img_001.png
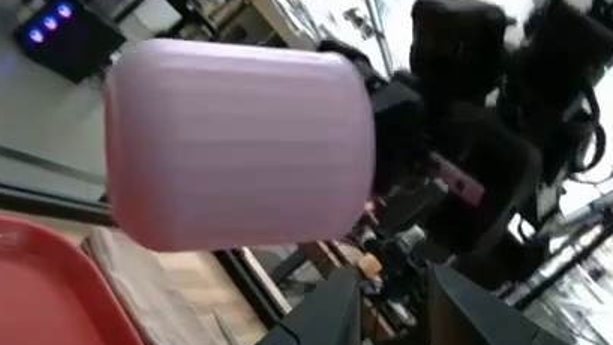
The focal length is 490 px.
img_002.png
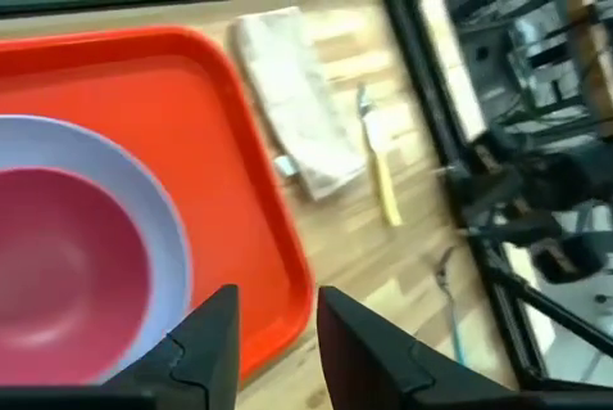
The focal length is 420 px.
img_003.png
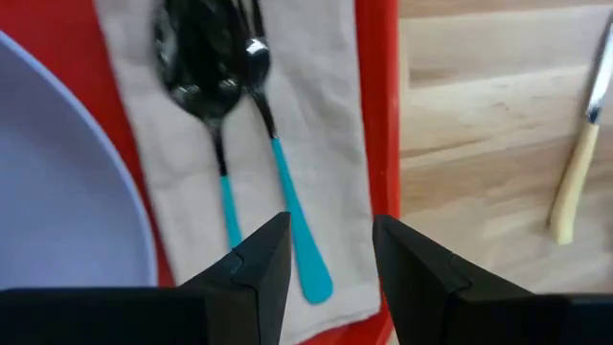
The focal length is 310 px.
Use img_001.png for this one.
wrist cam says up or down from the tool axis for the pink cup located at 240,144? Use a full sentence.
As shown by the wrist cam, the gripper reaches the pink cup located at 240,144 in aim by moving up.

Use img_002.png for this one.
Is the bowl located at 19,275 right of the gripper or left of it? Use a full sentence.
To line up with the bowl located at 19,275, the gripper must shift left.

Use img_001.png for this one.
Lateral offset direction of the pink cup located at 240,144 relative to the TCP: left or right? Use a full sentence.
For alignment with the pink cup located at 240,144, the direction of travel is left.

